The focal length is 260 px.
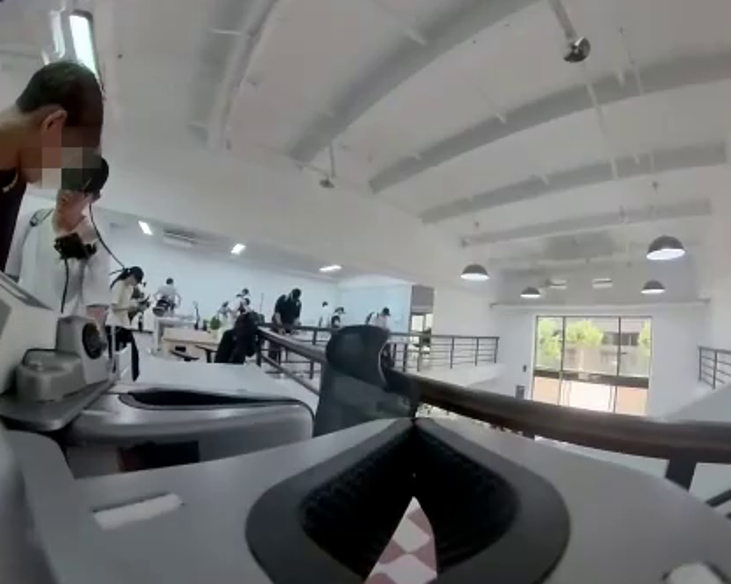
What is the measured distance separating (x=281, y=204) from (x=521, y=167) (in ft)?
12.186

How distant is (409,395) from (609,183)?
4482mm

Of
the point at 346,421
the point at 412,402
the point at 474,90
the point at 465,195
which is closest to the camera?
the point at 412,402

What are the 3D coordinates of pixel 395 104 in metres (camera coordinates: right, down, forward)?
(0.274, -2.162, 2.661)

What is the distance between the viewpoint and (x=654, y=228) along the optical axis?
10.101 ft

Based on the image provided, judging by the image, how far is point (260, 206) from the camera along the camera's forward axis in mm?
3831

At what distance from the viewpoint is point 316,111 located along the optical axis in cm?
279.6

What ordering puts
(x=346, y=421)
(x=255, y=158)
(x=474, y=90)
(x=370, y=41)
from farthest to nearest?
(x=255, y=158) > (x=474, y=90) > (x=370, y=41) > (x=346, y=421)

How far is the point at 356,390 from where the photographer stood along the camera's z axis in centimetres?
81.4

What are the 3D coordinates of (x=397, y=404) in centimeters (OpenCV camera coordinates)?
(7.8, 30.0, 67.7)

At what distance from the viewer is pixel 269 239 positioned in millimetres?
3938

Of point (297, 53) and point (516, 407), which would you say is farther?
point (297, 53)

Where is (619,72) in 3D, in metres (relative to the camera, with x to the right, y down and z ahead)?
(2.346, -2.160, 1.365)

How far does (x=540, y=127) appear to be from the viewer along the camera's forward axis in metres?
2.421

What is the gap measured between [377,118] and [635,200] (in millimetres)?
4348

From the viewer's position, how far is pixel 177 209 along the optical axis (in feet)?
10.752

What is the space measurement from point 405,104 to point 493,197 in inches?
94.67

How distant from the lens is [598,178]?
106.50 inches

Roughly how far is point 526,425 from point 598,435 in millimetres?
166

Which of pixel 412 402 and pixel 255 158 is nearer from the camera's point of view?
pixel 412 402

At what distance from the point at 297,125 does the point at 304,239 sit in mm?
1699

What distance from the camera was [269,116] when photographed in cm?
298.6

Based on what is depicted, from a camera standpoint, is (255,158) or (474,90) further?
(255,158)
